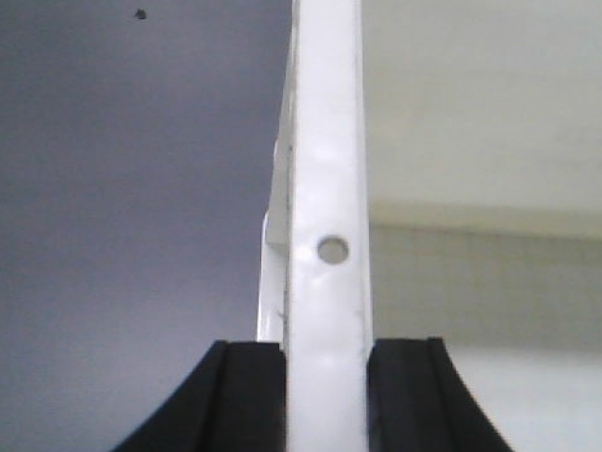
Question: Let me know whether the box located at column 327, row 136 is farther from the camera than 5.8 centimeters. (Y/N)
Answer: Y.

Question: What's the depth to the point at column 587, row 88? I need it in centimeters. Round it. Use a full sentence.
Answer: Measured from the camera, the point at column 587, row 88 is 50 centimeters away.

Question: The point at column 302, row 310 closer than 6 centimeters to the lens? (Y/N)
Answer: N.

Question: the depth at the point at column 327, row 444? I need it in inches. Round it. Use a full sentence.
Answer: Measured from the camera, the point at column 327, row 444 is 4 inches away.

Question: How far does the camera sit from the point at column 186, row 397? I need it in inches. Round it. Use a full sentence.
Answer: The depth of the point at column 186, row 397 is 4 inches.

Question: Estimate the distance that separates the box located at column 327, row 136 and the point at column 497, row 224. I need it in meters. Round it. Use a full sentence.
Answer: The point at column 497, row 224 lies at a distance from the box located at column 327, row 136 of about 1.06 meters.

